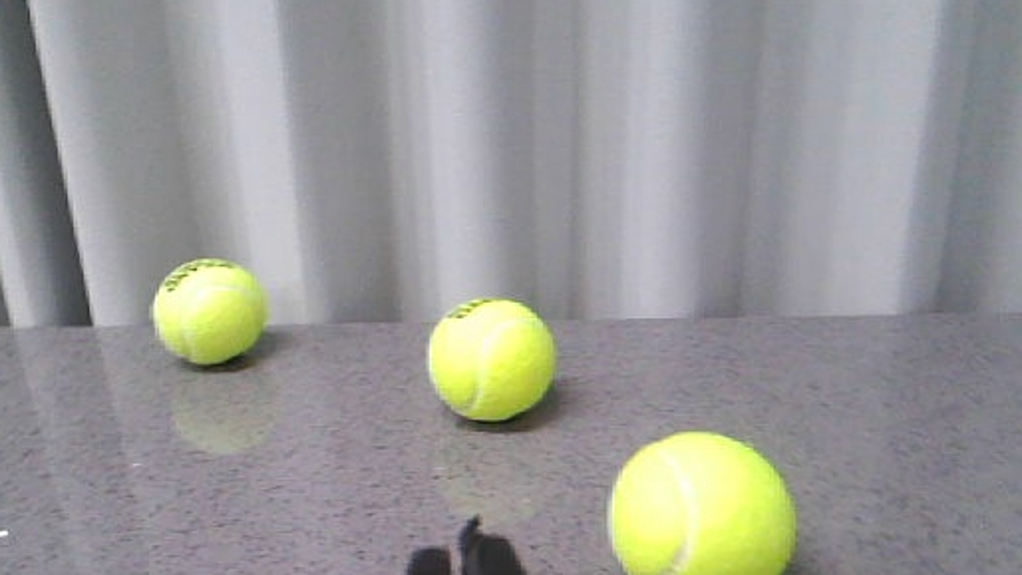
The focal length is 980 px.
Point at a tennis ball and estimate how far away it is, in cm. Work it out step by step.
Position in the image: (700, 518)
Edge pixels: (609, 523), (794, 523)
Apparent size = 794 - 609 = 185 px
Real size ~ 6.6 cm
Distance = focal length * real size / apparent size = 980 * 6.6 / 185 = 35.0 cm
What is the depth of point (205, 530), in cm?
44.7
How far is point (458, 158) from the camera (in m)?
0.642
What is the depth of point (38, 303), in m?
0.721
